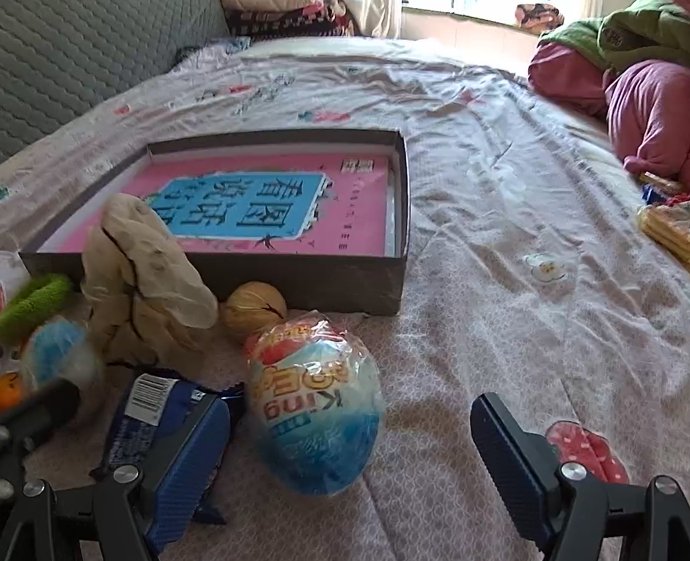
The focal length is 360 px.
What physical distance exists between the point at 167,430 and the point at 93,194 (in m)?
0.293

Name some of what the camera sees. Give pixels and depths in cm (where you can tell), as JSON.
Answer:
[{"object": "yellow packet", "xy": [672, 232]}, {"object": "small tan ball", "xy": [255, 308], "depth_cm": 16.9}, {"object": "pink book", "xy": [263, 214], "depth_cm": 27.0}, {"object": "blue snack packet", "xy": [152, 413], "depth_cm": 12.8}]

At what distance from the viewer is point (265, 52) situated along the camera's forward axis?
111.5 centimetres

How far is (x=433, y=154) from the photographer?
0.375 meters

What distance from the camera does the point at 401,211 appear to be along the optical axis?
24.7cm

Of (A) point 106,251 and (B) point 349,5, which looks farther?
(B) point 349,5

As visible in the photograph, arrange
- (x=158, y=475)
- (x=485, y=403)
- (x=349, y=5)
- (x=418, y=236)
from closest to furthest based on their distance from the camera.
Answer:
(x=158, y=475)
(x=485, y=403)
(x=418, y=236)
(x=349, y=5)

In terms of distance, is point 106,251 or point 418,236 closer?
point 106,251

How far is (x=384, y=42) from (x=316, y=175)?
141.9 cm

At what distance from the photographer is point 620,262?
0.232 meters

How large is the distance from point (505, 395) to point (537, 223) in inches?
7.33

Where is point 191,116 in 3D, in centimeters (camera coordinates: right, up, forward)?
(-25.0, 27.2, 50.7)

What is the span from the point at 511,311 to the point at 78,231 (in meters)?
0.367

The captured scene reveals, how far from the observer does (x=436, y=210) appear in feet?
0.918

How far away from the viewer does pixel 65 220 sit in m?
0.257

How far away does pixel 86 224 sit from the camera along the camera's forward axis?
0.919 feet

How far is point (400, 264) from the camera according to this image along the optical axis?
0.175 metres

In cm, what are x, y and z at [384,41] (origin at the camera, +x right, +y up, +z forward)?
(17.0, 107.0, 134.3)
